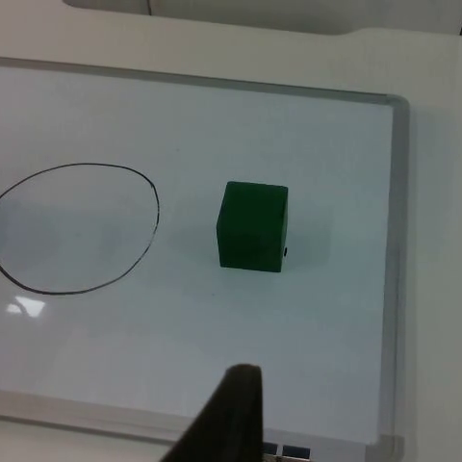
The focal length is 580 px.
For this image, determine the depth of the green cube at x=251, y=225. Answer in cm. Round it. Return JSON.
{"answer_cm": 43}
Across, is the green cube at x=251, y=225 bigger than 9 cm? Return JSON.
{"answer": false}
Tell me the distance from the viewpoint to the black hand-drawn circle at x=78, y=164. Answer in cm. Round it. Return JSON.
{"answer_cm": 55}
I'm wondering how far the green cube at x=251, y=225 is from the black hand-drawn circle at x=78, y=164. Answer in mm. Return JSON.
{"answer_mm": 213}
